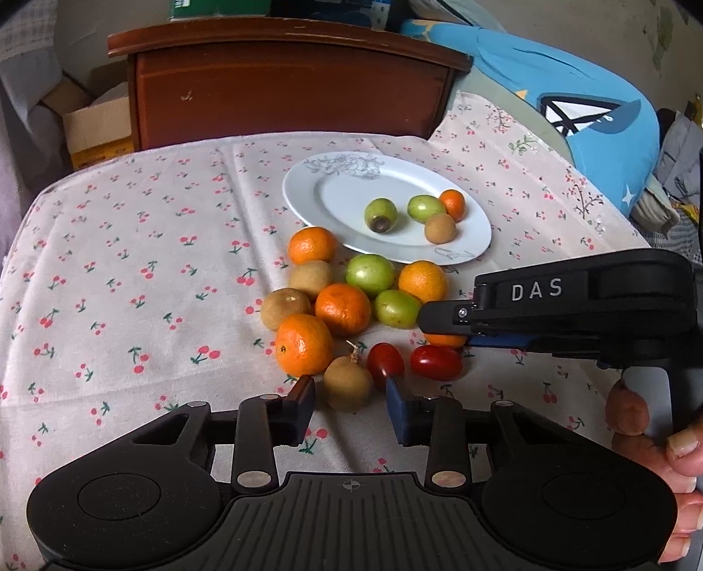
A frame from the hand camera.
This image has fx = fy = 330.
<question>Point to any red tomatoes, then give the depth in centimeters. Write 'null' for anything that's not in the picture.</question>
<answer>(x=436, y=362), 18 centimeters</answer>
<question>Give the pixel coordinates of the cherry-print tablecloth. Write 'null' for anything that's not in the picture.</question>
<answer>(x=130, y=262)</answer>
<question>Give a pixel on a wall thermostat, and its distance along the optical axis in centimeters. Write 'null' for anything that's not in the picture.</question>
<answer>null</answer>
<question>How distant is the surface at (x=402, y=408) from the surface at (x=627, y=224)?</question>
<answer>About 35 centimeters</answer>
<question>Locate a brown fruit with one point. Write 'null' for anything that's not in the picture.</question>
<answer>(x=347, y=382)</answer>
